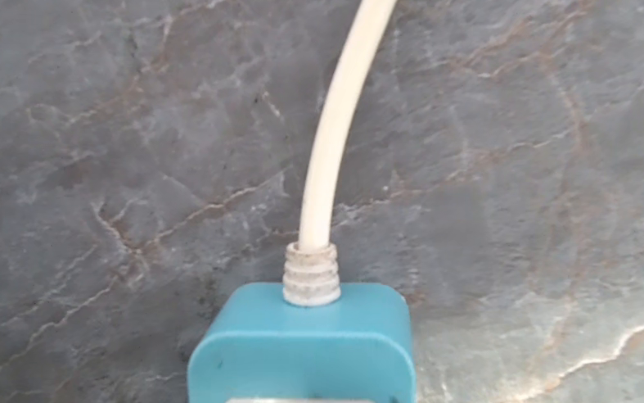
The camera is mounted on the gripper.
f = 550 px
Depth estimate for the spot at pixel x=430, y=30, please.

13.1 centimeters

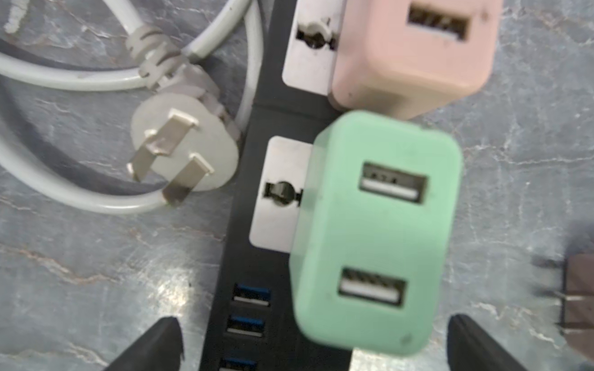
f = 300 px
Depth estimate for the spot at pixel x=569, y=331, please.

14.1 centimeters

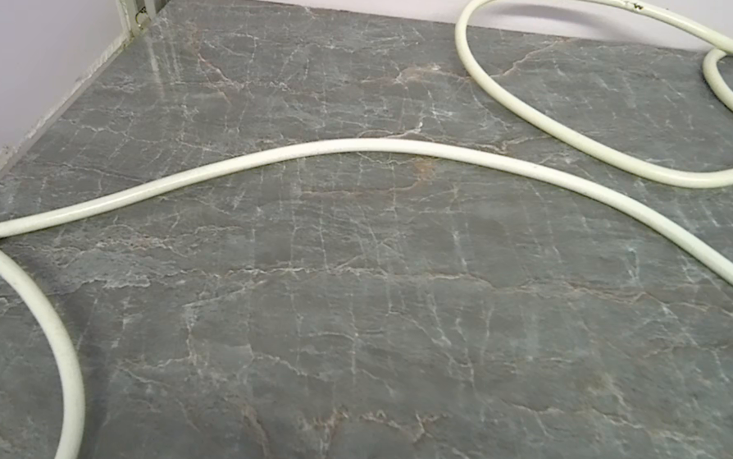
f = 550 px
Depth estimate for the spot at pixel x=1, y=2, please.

32.5 centimeters

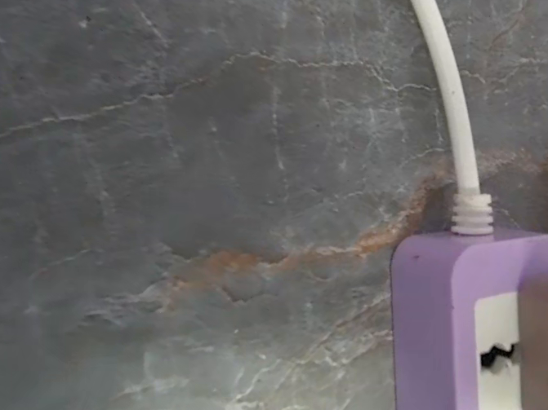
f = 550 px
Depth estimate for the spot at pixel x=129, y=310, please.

14.8 centimeters

